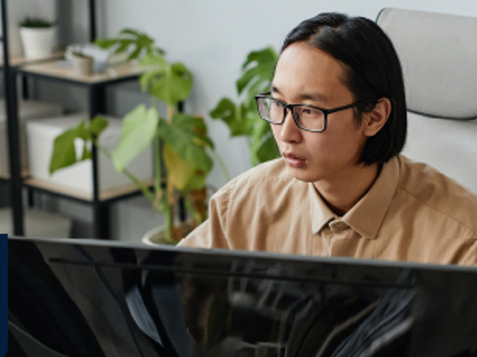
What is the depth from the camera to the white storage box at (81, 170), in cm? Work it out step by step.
Edge pixels: (26, 154), (152, 154)
True size across the view ≈ 34.5 cm
Size in pixels = 152 - 26 = 126 px
Focal length ≈ 1120 px
Distance from the camera = focal length * true size / size in pixels = 1120 * 34.5 / 126 = 306.7 cm
